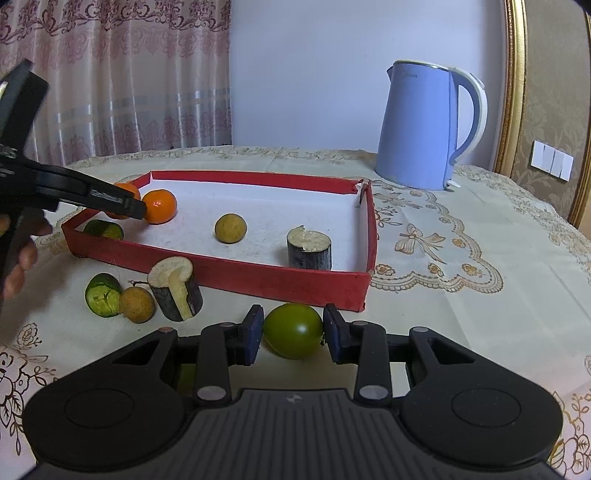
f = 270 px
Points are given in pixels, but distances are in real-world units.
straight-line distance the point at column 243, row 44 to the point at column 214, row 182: 45 in.
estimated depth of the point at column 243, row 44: 42 in.
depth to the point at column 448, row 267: 10 in.
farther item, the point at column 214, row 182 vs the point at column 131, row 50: The point at column 131, row 50.
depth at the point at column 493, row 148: 29 in.
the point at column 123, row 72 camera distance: 30 in.
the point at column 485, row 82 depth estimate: 27 in.
